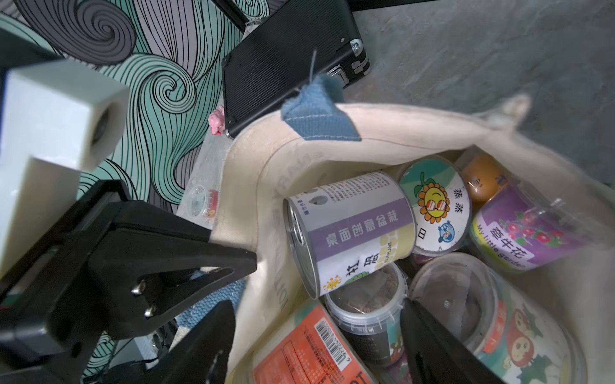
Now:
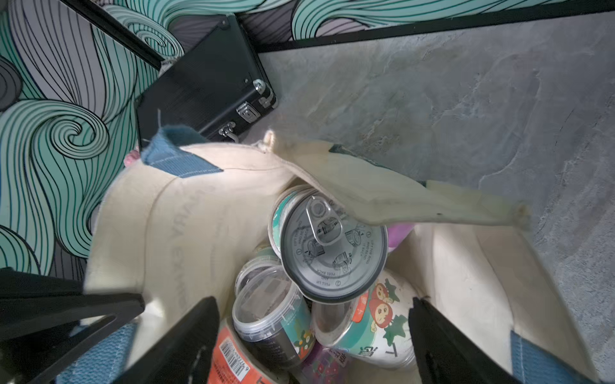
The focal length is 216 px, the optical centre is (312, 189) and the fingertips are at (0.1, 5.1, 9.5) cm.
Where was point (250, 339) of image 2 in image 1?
[350, 330]
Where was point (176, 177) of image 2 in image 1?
[299, 138]
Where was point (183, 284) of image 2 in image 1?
[278, 247]
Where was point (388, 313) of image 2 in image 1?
[529, 350]
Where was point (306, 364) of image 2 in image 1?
[394, 366]
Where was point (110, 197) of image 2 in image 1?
[235, 147]
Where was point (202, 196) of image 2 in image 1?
[307, 161]
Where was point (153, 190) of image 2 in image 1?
[271, 147]
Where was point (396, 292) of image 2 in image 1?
[537, 324]
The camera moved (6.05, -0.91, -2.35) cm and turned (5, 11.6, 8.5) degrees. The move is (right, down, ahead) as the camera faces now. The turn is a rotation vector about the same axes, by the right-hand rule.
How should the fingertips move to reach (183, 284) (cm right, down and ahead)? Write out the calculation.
Match in image 1: (278, 247)
Lens distortion: small
With the camera's turn undone = (278, 247) rotated by (-5, -11.6, -8.5) degrees = (241, 280)
Parallax in x = 241 - 183 = 58 px
Pixels from centre = 241 - 312 = -71 px
Depth = (focal length · move right - pixels from centre · move ahead) / parallax = (216 · 6.05 - (-71) · (-2.35)) / 58 = (1306.8 - 166.85) / 58 = 1139.95 / 58 = 19.7 cm
Right of the camera ≈ -11.9 cm
Down from the camera ≈ 8.0 cm
From the fingertips = (right, down, depth) - fingertips = (-11.9, 8.0, 19.7) - (0.1, 5.1, 9.5) = (-12.0, 2.9, 10.2) cm
Is that point where the fingertips would close? no
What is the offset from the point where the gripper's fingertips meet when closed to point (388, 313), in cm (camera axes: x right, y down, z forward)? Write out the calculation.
Match in image 1: (529, 350)
Lens distortion: small
With the camera's turn undone = (529, 350) rotated by (-5, -11.6, -8.5) degrees = (483, 322)
Parallax in x = 483 - 388 = 95 px
Pixels from centre = 483 - 312 = 171 px
Depth = (focal length · move right - pixels from centre · move ahead) / parallax = (216 · 6.05 - 171 · (-2.35)) / 95 = (1306.8 - (-401.85)) / 95 = 1708.65 / 95 = 18.0 cm
Right of the camera ≈ 6.3 cm
Down from the camera ≈ 9.6 cm
From the fingertips = (right, down, depth) - fingertips = (6.3, 9.6, 18.0) - (0.1, 5.1, 9.5) = (6.2, 4.5, 8.5) cm
Is that point where the fingertips would close? no
